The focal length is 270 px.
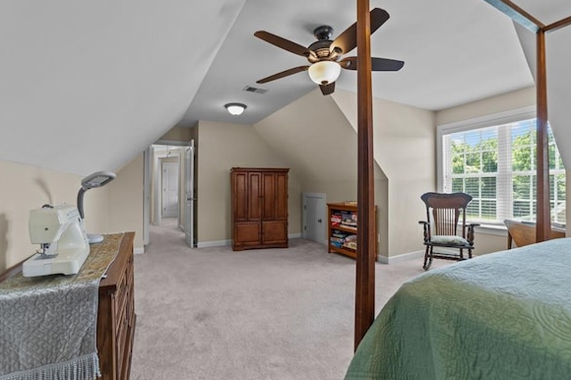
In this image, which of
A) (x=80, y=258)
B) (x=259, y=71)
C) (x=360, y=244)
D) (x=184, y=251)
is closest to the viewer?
(x=360, y=244)

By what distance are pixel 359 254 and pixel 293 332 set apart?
1.40 m

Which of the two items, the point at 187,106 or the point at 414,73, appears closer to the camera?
the point at 414,73

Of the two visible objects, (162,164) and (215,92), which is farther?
(162,164)

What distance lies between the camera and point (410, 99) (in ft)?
12.5

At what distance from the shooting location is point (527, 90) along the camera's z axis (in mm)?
3357

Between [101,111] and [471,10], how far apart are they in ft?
8.32

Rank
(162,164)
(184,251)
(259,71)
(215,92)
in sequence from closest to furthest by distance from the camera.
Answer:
(259,71) < (215,92) < (184,251) < (162,164)

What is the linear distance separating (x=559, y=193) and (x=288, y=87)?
11.0ft

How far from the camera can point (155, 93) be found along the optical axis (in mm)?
2075

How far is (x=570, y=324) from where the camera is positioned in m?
0.56

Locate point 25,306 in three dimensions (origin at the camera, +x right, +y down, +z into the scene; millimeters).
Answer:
(-792, 355, 798)

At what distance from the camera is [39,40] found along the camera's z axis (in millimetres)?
753

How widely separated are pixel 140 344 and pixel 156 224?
6.79m

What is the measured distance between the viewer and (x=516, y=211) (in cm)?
359

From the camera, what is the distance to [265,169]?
503cm

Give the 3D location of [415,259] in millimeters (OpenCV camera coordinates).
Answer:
(1974, 1056, 4101)

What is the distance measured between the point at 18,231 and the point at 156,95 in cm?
136

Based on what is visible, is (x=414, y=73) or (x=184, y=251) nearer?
(x=414, y=73)

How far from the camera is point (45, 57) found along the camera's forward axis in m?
0.82

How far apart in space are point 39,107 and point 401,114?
159 inches

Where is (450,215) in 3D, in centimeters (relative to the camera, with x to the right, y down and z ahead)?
(224, 34, 370)

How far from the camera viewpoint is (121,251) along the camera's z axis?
1463 mm
